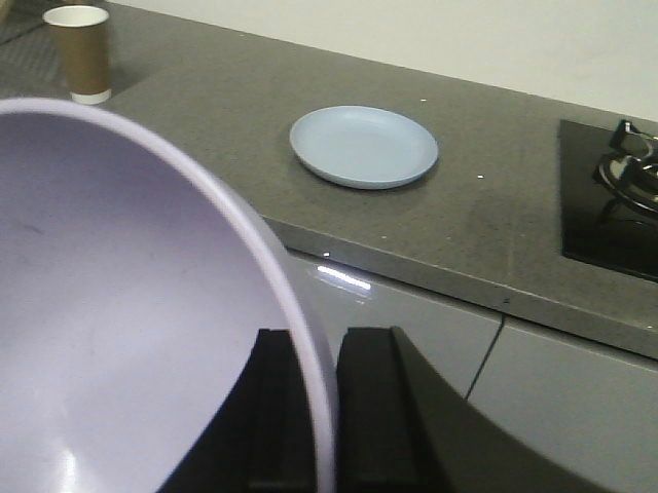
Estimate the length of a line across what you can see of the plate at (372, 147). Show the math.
Actual span: about 22.4 cm
Opposite edges: (292, 147), (437, 147)
Apparent span = 437 - 292 = 145 px
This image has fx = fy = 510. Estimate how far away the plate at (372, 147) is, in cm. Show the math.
Distance from the camera = focal length * actual span / apparent span = 510 * 22.4 / 145 = 78.8 cm
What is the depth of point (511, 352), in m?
0.659
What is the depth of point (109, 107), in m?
0.832
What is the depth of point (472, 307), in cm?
64.2
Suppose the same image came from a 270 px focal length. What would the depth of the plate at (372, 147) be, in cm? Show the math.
Distance from the camera = focal length * actual span / apparent span = 270 * 22.4 / 145 = 41.7 cm
